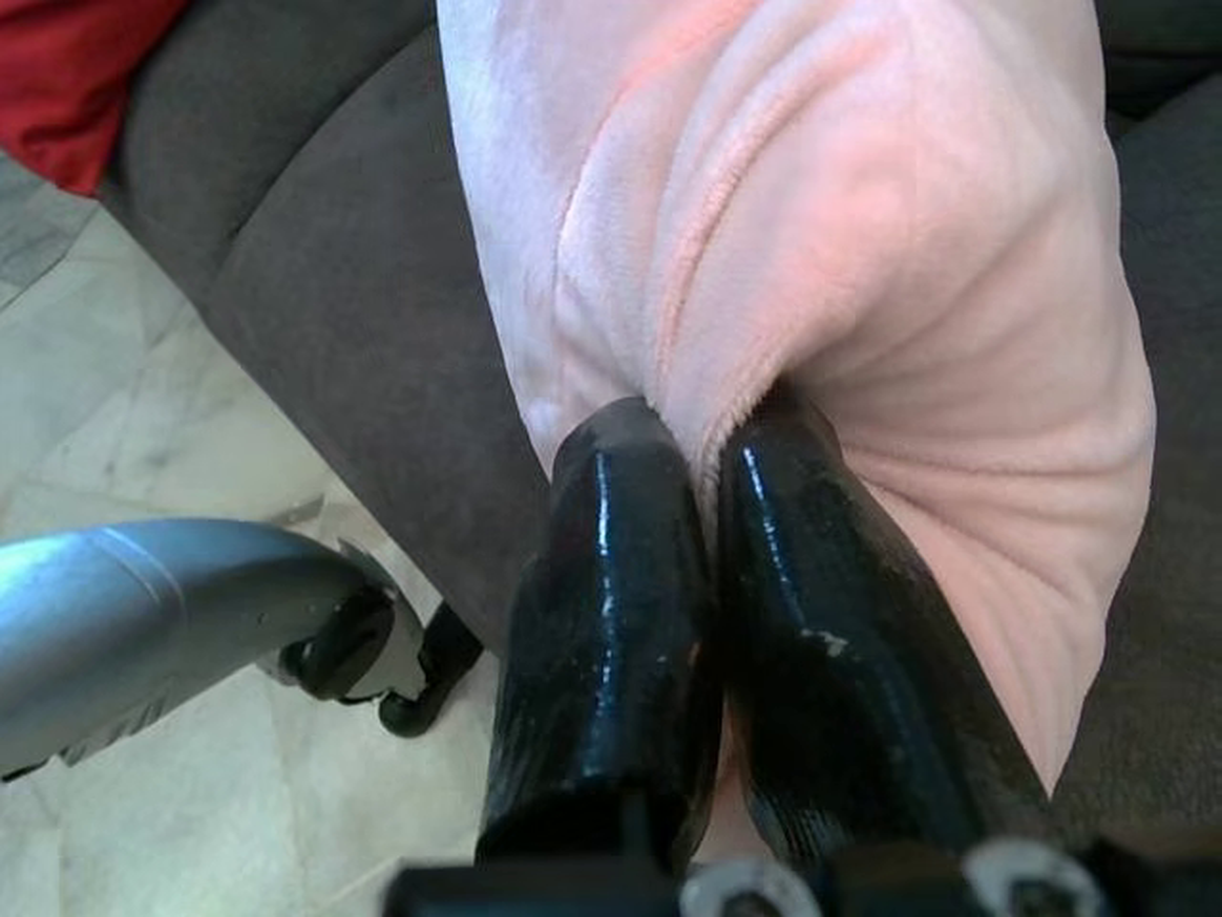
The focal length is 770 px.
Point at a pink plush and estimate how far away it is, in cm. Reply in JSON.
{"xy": [850, 199], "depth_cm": 7.6}
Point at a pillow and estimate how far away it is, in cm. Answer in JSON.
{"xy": [69, 52], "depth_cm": 51.6}
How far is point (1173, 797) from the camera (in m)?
0.256
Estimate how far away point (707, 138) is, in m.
0.086
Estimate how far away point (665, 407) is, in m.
0.076
